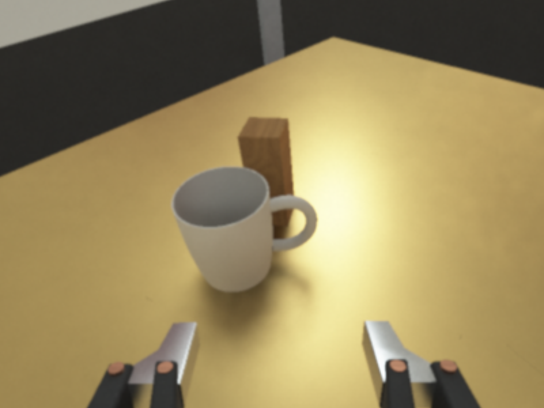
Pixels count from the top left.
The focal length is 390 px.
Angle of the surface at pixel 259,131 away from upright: 88 degrees
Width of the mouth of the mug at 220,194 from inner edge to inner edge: 70 millimeters
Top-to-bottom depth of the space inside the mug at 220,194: 73 millimeters
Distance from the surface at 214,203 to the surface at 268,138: 74 millimeters
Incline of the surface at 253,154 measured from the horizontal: 90 degrees
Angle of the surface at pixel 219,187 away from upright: 1 degree
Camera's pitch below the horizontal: 40 degrees
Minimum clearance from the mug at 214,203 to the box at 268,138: 16 millimeters
